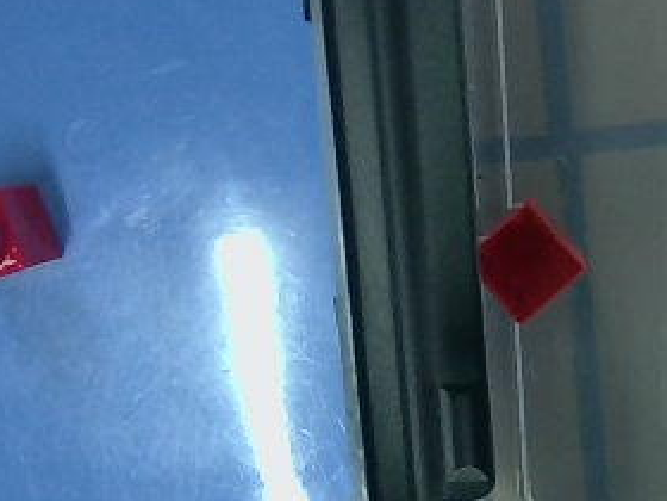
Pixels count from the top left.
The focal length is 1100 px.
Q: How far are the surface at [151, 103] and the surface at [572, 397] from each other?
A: 200 millimeters
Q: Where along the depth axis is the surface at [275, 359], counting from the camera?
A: 451 millimeters
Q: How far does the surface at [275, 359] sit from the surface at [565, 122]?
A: 148 millimeters
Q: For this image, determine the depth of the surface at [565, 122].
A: 427 millimeters
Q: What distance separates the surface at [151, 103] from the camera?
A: 446 millimeters
